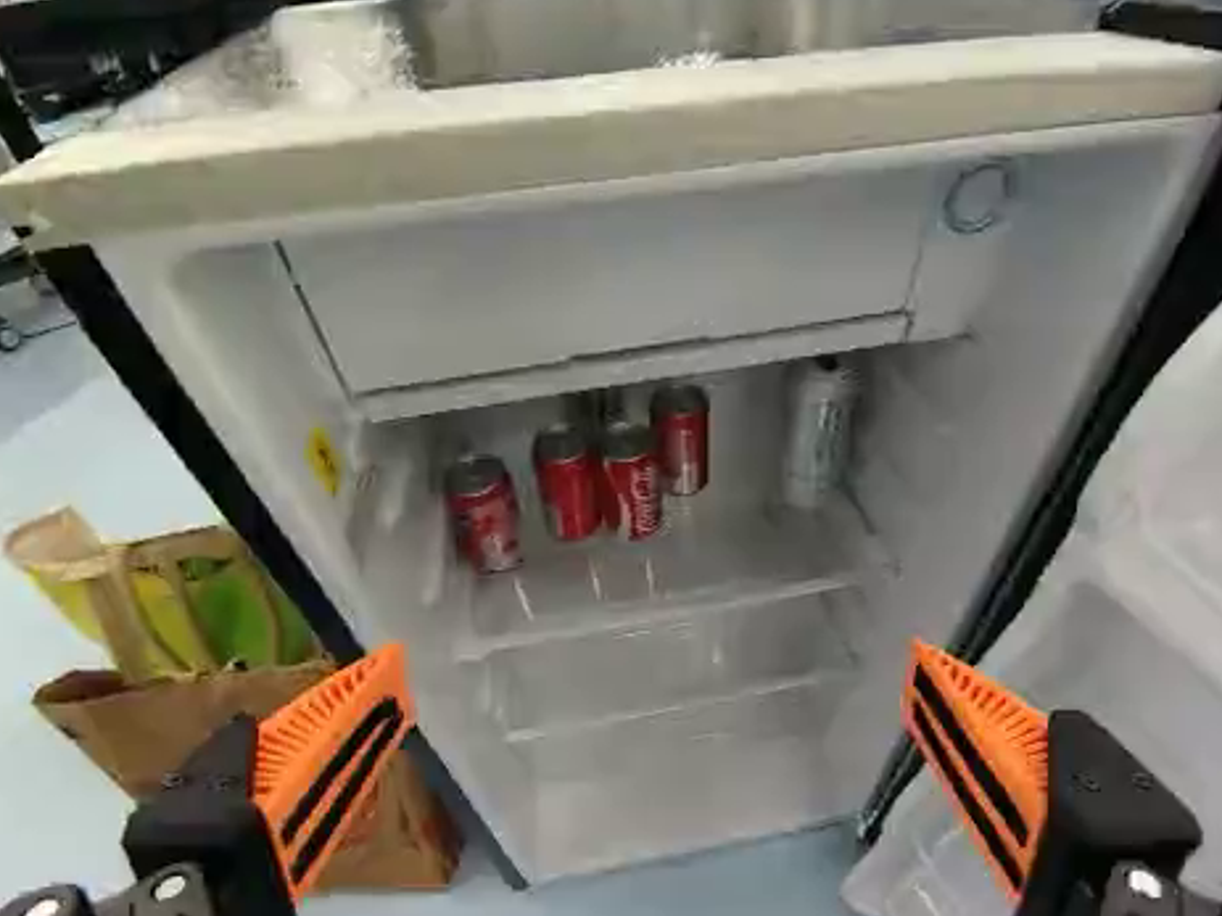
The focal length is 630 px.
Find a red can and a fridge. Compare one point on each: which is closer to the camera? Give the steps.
Red can: at (481, 502), depth ≈ 52.7 cm
Fridge: at (352, 291), depth ≈ 30.8 cm
Comparison: 30.8 < 52.7
Answer: fridge
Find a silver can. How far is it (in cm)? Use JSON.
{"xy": [822, 384], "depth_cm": 52.5}
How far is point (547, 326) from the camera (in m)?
0.34
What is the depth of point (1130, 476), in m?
0.25
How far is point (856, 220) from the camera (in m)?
0.34
